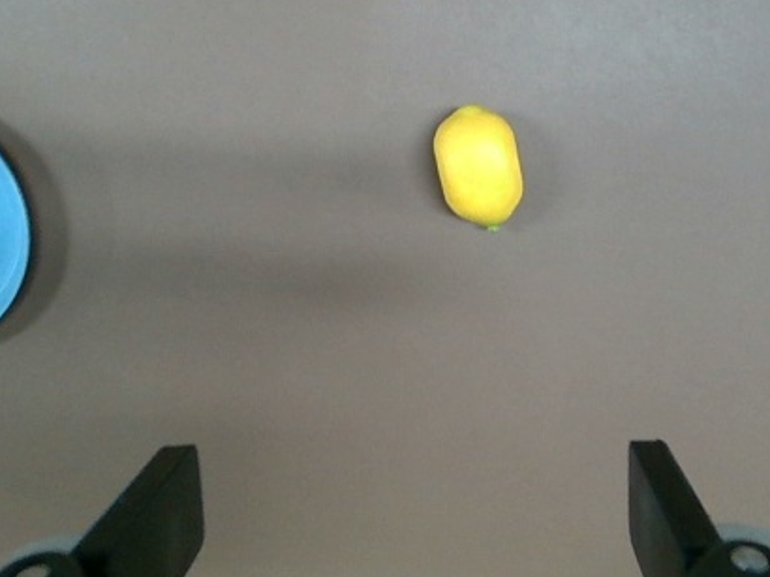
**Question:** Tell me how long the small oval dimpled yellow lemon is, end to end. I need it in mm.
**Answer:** ~90 millimeters

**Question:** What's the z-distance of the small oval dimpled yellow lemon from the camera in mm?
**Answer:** ~482 millimeters

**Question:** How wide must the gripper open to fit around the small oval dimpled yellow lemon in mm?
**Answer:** ~52 millimeters

